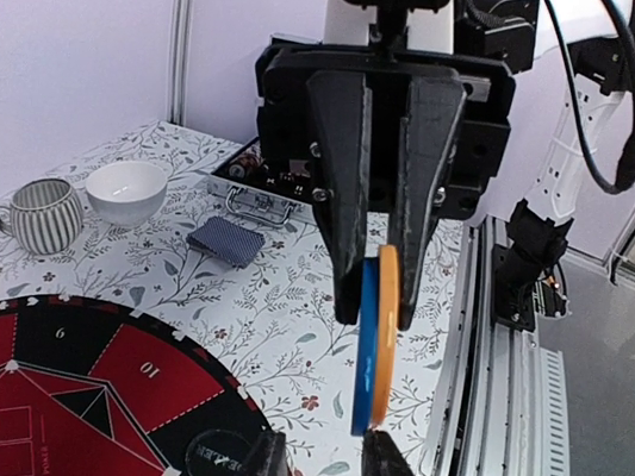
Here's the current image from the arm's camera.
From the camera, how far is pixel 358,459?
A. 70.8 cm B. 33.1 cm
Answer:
B
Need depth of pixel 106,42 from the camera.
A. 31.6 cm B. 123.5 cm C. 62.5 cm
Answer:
C
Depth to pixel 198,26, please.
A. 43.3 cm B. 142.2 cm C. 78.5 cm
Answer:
C
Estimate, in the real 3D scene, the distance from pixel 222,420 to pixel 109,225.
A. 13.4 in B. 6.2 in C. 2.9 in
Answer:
A
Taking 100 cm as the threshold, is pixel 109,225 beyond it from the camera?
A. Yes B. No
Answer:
B
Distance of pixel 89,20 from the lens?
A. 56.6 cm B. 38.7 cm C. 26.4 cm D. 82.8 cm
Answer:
A
